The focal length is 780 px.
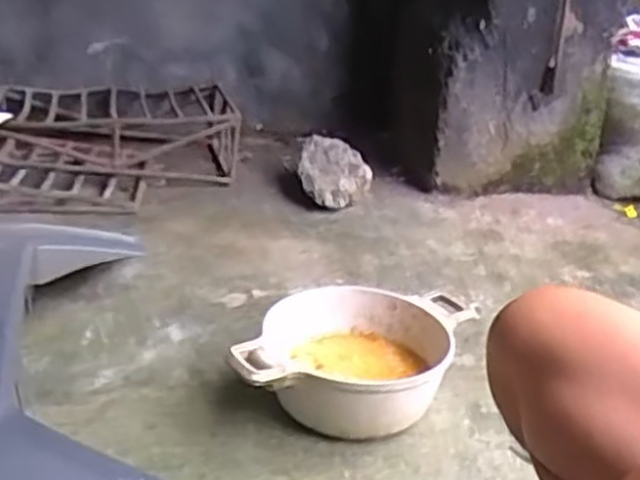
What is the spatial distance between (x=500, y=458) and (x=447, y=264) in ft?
1.86

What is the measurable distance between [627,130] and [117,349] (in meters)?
1.32

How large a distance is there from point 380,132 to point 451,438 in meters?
1.15

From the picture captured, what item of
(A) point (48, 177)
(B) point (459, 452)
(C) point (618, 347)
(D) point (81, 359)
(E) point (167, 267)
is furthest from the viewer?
(A) point (48, 177)

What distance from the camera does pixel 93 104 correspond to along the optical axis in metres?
1.96

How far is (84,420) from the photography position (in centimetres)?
101.2

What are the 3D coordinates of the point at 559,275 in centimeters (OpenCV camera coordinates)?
(47.0, 6.9, 151.4)

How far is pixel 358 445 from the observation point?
990 millimetres

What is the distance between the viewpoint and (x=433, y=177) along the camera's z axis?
1809 millimetres

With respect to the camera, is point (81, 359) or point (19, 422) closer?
point (19, 422)

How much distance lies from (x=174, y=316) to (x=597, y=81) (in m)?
1.17

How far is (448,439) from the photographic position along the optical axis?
1.02m

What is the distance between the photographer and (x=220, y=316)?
128.2 cm

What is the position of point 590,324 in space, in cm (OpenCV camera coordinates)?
(20.7, 6.4, 58.9)

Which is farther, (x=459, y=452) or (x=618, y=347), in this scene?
(x=459, y=452)

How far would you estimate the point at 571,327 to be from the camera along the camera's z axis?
1.938 ft

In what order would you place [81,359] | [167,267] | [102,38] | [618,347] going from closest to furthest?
[618,347], [81,359], [167,267], [102,38]

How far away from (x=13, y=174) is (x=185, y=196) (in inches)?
13.65

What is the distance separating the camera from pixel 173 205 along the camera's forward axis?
66.97 inches

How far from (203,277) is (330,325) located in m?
0.34

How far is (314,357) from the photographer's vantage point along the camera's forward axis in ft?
3.62

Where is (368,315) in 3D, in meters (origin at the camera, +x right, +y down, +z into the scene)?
(0.073, 0.112, 1.156)
